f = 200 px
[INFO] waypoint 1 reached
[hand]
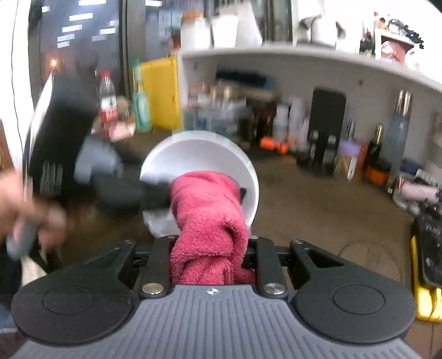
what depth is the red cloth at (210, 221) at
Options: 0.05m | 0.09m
0.09m
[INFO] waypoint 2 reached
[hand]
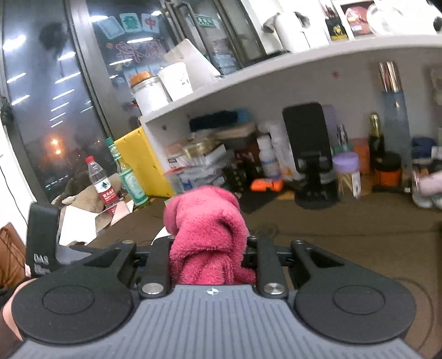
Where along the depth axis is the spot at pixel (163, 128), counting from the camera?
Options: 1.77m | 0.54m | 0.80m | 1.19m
0.54m
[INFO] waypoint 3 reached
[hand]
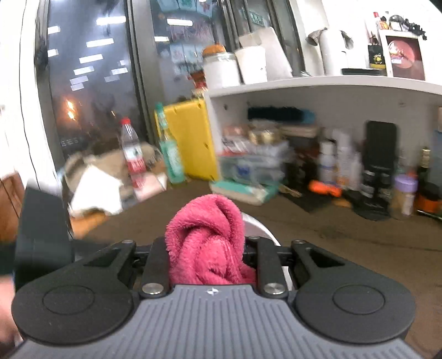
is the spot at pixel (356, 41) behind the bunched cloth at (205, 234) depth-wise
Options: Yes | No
Yes
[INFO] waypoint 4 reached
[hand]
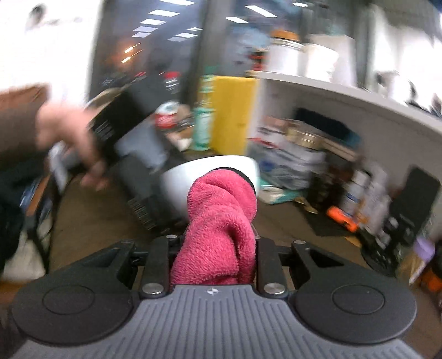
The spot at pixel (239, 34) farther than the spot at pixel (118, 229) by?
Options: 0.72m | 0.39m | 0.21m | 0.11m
0.72m
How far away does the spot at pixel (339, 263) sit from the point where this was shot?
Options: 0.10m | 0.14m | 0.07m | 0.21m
0.07m
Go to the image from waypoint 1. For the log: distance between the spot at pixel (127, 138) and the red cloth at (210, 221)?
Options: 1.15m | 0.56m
0.56m
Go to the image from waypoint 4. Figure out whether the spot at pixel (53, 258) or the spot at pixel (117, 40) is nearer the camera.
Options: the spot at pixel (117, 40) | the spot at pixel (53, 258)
the spot at pixel (53, 258)
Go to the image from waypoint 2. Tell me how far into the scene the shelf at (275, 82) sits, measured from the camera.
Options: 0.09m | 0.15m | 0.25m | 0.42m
0.42m
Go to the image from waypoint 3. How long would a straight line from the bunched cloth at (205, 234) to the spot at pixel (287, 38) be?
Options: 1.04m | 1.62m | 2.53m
2.53m
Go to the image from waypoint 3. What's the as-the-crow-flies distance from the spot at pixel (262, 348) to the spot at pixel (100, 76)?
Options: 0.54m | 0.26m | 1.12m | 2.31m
1.12m
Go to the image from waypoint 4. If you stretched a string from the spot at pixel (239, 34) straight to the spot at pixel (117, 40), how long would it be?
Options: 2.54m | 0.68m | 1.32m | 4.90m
0.68m
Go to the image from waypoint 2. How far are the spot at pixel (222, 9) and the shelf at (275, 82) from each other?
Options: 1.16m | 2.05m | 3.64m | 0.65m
2.05m
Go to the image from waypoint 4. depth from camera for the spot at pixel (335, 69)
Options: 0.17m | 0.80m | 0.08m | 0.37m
0.37m
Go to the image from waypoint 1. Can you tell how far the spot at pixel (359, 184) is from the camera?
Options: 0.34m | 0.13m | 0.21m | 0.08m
0.34m
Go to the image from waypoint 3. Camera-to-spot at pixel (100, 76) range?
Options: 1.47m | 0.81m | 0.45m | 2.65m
0.81m
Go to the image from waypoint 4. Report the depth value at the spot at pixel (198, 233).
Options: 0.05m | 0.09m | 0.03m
0.09m
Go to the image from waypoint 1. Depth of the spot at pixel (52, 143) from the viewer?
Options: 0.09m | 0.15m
0.09m
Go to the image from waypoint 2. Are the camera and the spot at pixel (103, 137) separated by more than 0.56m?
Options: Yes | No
Yes
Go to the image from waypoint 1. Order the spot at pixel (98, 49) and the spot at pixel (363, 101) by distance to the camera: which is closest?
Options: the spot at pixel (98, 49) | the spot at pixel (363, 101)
the spot at pixel (363, 101)
